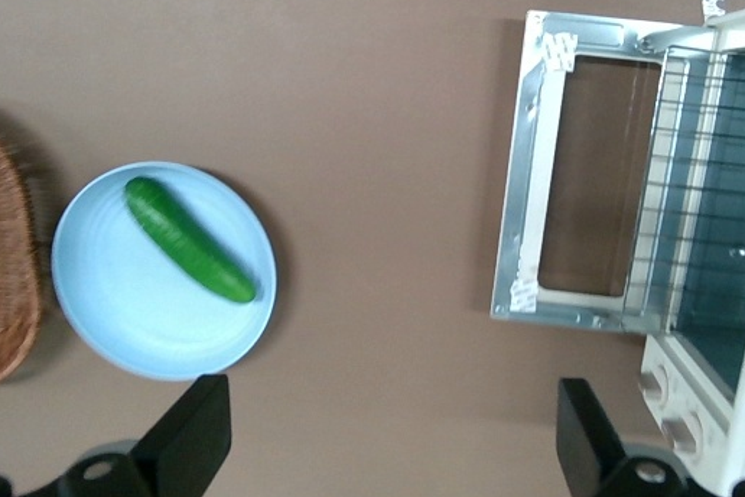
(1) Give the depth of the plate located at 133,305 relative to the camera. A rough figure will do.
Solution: 58 cm.
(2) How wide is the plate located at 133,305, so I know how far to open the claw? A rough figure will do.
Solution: 23 cm.
